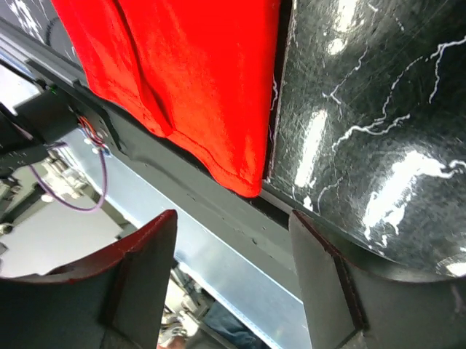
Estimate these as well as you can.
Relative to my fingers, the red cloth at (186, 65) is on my left.
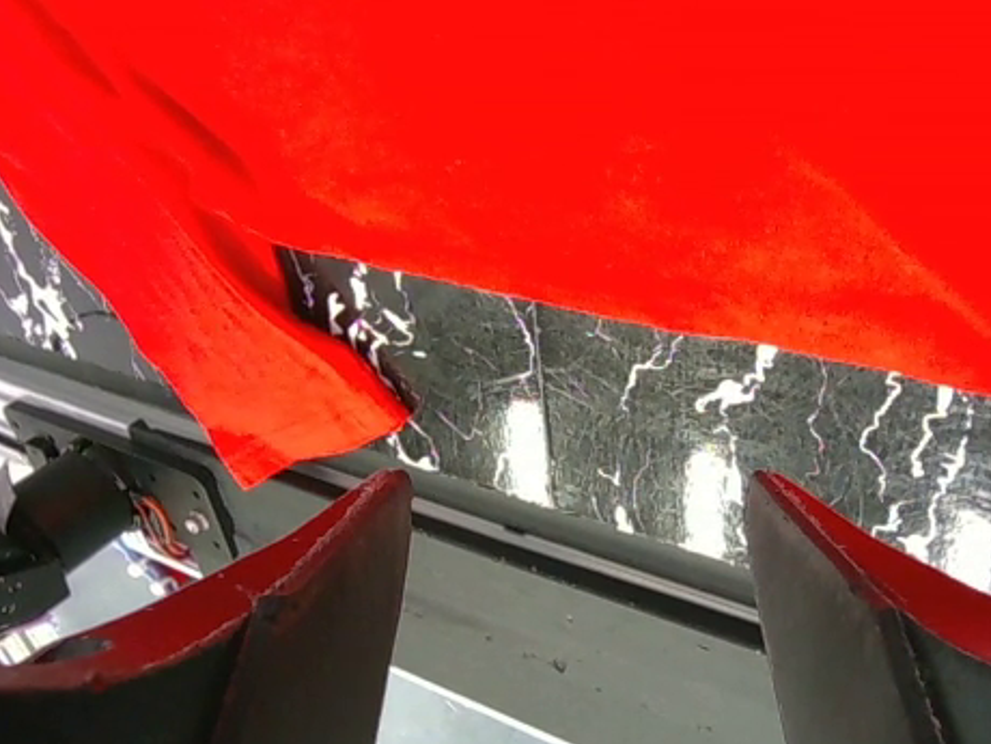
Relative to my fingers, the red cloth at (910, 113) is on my right.
